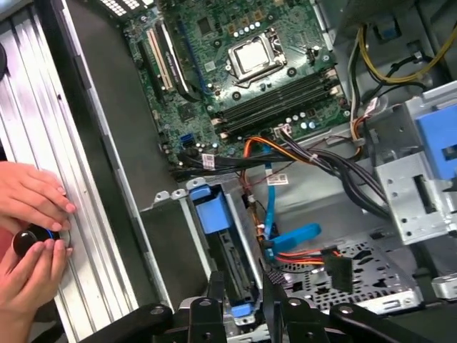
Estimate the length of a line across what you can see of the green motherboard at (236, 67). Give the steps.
Actual size ≈ 24.6 cm
Edges: (146, 94), (324, 42)
Apparent size = √((324 - 146)² + (94 - 42)²) = 185 px
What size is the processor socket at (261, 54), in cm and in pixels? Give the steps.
Actual size ≈ 7.1 cm
Edges: (230, 72), (280, 44)
Apparent size = √((280 - 230)² + (72 - 44)²) = 57 px
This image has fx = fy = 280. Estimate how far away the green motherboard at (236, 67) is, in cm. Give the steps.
Depth = focal length × actual size / apparent size = 280 × 24.6 / 185 = 37.2 cm
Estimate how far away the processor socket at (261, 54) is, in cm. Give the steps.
Depth = focal length × actual size / apparent size = 280 × 7.1 / 57 = 34.9 cm
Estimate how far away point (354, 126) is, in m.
0.33
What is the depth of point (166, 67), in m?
0.38
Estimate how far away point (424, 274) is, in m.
0.20
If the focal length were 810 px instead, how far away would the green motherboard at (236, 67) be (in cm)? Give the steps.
Depth = focal length × actual size / apparent size = 810 × 24.6 / 185 = 107.7 cm
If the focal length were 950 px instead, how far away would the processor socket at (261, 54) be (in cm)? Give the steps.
Depth = focal length × actual size / apparent size = 950 × 7.1 / 57 = 118.3 cm
